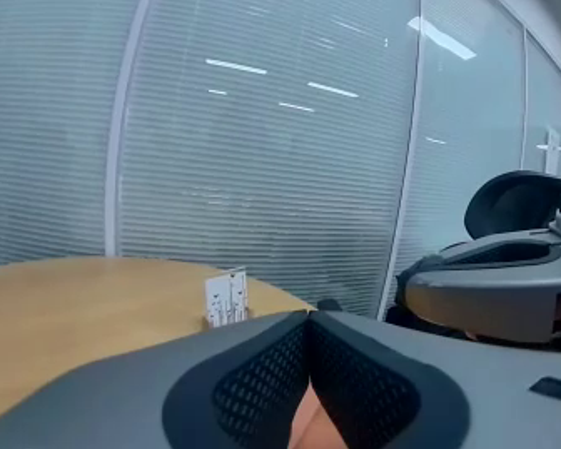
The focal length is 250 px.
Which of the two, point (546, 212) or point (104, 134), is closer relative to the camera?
point (546, 212)

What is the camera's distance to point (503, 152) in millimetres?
1156

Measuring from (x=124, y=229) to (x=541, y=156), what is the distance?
8.879 ft

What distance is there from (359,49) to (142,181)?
0.927 meters

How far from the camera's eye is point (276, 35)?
72.7 cm

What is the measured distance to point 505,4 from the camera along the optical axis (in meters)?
0.894

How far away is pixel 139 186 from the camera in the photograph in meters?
0.769

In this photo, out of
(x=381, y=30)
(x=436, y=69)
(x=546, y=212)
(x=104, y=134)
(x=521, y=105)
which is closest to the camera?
(x=546, y=212)

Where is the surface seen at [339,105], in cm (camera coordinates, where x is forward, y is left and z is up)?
(84.7, -21.5, 43.9)

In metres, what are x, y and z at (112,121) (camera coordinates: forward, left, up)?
(0.688, 0.536, 0.302)

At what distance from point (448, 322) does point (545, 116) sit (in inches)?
99.38

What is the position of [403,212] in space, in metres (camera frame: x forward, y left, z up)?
(1.028, -0.537, 0.040)

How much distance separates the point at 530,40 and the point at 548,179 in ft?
6.735

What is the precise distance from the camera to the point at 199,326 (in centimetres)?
53.6

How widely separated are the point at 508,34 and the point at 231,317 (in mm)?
2203

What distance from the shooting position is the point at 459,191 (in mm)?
1103

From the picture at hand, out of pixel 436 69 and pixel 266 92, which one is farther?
pixel 436 69

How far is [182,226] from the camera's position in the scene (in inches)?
32.85

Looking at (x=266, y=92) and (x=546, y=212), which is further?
(x=266, y=92)

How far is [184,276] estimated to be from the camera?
2.407 feet

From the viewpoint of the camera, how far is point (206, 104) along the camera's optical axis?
747 millimetres

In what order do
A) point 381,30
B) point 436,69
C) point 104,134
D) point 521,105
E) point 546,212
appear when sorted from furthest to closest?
point 521,105 → point 436,69 → point 381,30 → point 104,134 → point 546,212

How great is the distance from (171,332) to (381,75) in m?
1.089
